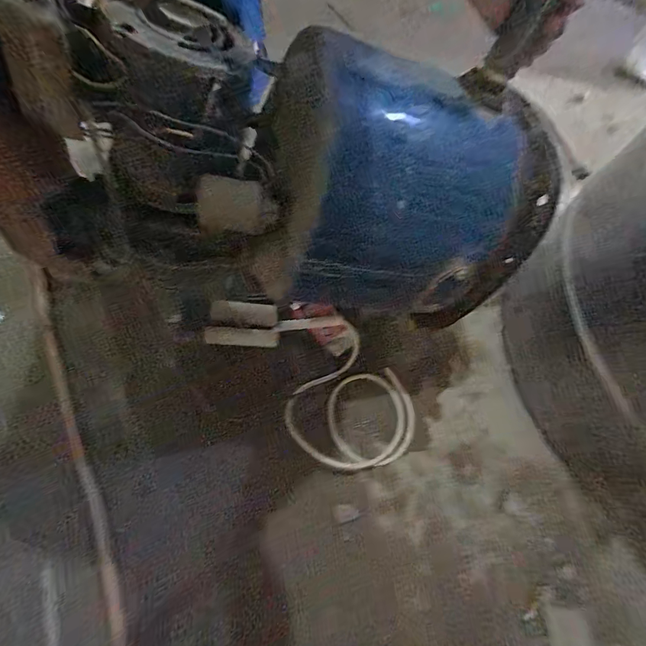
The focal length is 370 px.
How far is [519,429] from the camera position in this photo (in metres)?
0.722

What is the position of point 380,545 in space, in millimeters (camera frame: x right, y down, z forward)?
(100, 386, 634)

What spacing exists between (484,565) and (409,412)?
0.278m

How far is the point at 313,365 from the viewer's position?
2.382ft

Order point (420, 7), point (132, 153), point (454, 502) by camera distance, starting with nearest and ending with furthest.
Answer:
point (132, 153) → point (454, 502) → point (420, 7)

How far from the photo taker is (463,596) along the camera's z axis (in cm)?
60.1

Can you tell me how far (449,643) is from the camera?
1.851 ft

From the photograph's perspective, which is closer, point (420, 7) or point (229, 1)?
point (229, 1)

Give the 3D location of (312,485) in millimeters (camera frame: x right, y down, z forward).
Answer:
(-18, 289, 648)

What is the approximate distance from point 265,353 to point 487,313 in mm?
483

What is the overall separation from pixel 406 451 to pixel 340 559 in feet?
0.707

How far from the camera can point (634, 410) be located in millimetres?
512

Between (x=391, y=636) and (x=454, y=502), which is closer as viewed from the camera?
(x=391, y=636)

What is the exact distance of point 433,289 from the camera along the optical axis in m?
0.481

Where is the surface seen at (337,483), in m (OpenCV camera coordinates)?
(0.026, 0.290, 0.664)

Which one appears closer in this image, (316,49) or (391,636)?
(316,49)

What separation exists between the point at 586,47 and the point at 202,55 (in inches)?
53.43

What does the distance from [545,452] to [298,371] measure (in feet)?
1.642

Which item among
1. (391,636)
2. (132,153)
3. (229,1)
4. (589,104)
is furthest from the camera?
(589,104)

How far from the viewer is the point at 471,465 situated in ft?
2.276

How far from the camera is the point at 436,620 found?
0.581 m

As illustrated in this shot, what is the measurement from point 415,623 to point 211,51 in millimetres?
805

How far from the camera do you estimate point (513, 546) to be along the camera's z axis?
63.6cm
